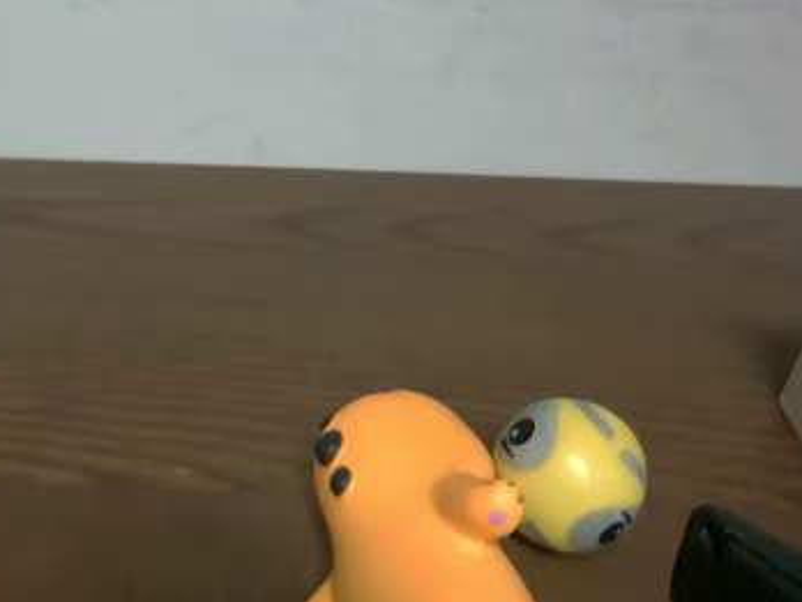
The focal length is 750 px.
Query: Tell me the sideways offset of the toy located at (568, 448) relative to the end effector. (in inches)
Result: Right 3.9 in
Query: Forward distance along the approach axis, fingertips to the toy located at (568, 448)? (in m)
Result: Roughly 0.155 m
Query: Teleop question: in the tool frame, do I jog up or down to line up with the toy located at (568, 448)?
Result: Down
